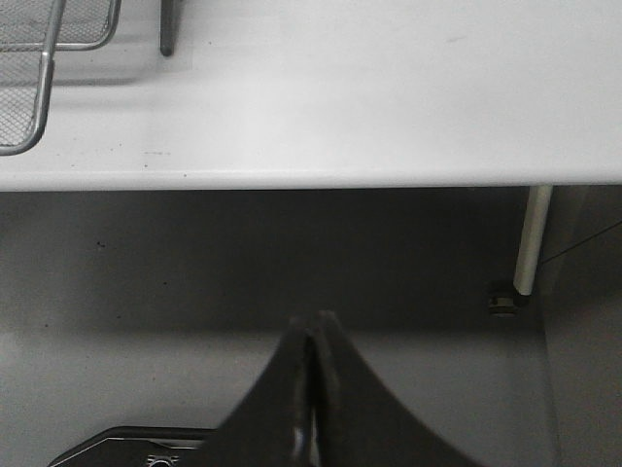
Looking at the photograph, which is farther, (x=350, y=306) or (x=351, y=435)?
(x=350, y=306)

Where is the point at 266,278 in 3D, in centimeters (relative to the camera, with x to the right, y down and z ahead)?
(-9.5, 13.1, 110.8)

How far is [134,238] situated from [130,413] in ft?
1.29

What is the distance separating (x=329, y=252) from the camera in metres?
1.11

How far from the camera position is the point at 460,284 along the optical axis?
1.07 meters

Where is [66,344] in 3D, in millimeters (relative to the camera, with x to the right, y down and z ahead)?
(-550, 279, 1100)

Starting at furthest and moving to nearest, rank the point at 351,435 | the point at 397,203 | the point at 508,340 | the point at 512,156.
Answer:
1. the point at 397,203
2. the point at 508,340
3. the point at 512,156
4. the point at 351,435

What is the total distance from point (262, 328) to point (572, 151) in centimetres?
82.6

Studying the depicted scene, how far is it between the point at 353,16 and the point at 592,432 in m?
0.74

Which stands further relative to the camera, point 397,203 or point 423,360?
point 397,203

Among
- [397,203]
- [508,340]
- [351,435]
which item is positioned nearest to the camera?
[351,435]

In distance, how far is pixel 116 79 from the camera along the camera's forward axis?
40.5 centimetres

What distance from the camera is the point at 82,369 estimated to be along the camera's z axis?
42.59 inches

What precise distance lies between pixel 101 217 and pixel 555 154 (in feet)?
3.50

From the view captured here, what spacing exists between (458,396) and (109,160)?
0.89m

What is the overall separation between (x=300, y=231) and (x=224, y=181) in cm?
75.6

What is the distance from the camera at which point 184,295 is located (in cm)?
111.2

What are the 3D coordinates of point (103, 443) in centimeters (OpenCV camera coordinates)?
(-40.4, 43.6, 95.5)

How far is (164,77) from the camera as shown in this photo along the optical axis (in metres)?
0.40

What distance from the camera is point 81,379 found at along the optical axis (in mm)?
1074

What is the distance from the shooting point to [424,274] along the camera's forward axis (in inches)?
42.62

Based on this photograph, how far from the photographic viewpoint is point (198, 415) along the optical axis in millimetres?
1035

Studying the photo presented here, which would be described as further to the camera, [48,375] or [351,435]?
[48,375]
